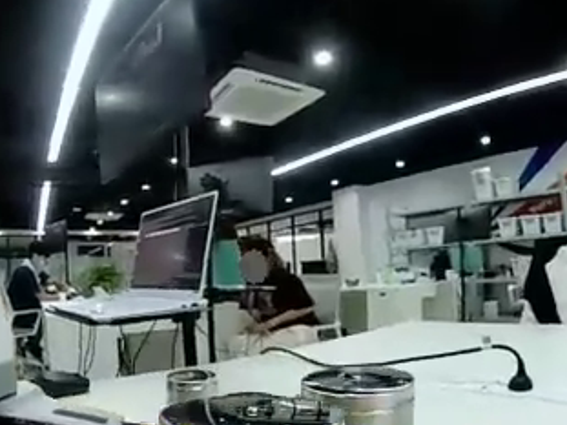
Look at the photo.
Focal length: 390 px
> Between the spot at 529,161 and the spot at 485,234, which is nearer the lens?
The spot at 485,234.
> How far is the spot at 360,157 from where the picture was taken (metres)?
5.70 m.
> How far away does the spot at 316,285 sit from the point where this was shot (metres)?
2.56 m.
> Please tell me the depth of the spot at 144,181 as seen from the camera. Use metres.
5.40 m.
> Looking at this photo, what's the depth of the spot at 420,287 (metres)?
3.54 m.
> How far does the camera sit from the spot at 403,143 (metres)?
5.33 m.
